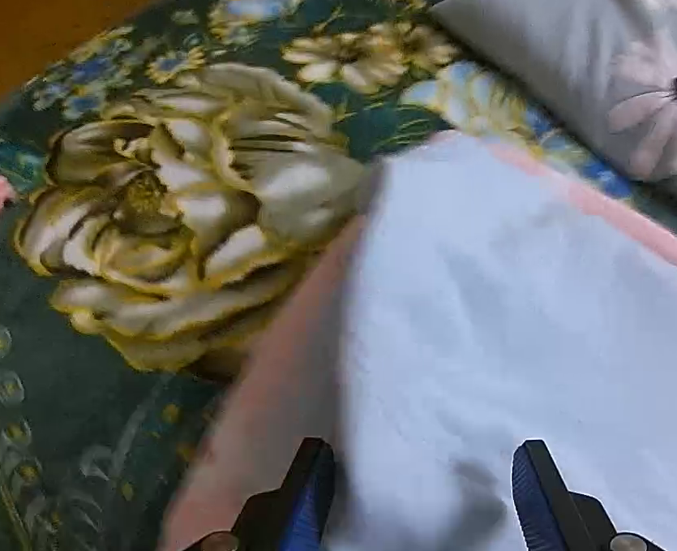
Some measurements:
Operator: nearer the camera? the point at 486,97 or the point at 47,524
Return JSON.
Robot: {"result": "point at 47,524"}
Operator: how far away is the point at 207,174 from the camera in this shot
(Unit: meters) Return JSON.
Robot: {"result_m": 0.271}
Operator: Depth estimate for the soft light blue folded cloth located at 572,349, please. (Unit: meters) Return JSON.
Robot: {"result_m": 0.145}
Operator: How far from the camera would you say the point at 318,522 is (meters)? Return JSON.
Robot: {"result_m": 0.097}
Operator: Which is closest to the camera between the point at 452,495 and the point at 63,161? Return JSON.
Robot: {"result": "point at 452,495"}
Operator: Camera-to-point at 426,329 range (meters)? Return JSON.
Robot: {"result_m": 0.131}
